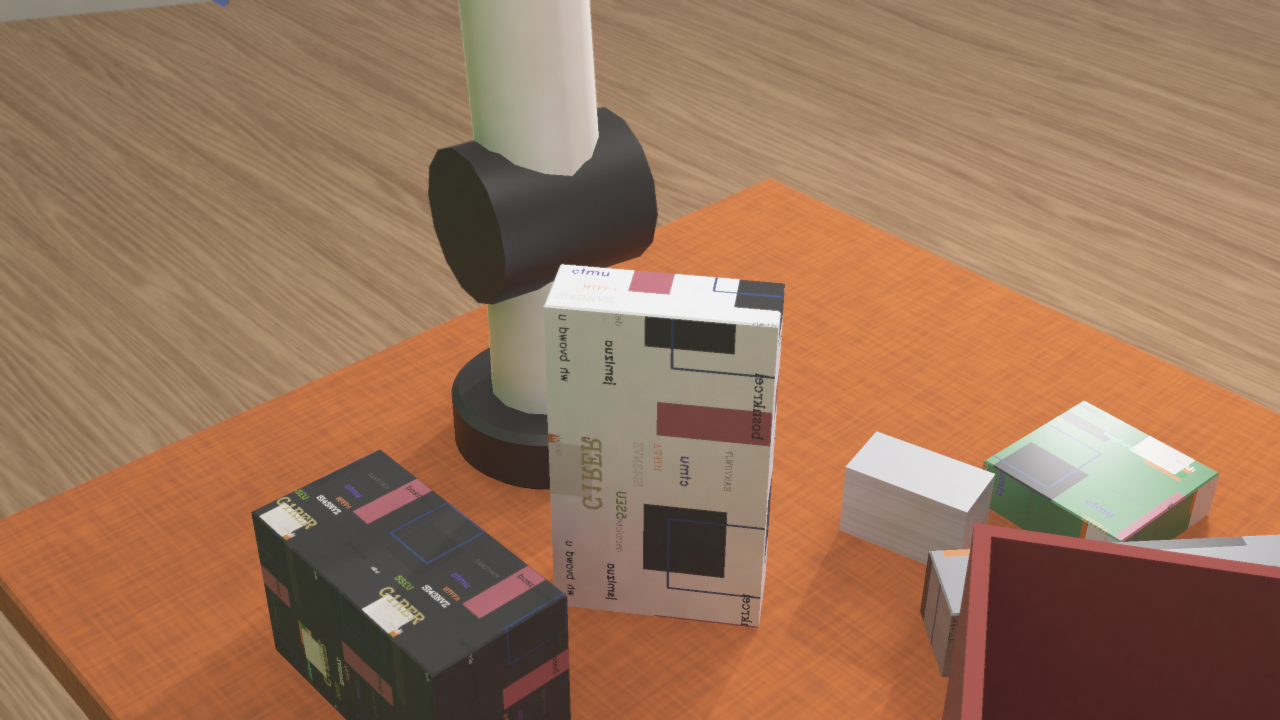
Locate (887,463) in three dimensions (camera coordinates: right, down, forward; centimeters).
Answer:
(12.0, 5.0, 73.1)

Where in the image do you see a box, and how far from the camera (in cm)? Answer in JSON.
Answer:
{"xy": [408, 603], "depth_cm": 58.7}

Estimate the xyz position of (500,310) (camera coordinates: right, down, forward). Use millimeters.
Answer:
(-69, -24, 746)

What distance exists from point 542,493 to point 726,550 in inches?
5.43

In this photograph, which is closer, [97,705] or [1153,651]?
[1153,651]

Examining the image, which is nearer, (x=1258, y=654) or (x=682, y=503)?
(x=1258, y=654)

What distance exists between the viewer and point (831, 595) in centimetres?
71.1

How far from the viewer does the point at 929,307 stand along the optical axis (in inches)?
36.44

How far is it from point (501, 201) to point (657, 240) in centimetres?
31.7

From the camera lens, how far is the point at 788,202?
1.039 m

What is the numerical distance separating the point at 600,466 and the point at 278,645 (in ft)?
0.547

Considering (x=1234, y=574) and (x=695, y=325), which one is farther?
(x=695, y=325)

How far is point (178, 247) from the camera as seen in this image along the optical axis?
2768 millimetres

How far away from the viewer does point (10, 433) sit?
2.291 meters

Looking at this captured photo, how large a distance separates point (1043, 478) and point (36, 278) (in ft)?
7.610

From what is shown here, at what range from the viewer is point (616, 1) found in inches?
150.60

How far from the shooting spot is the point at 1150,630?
570mm

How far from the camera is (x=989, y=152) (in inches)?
122.50
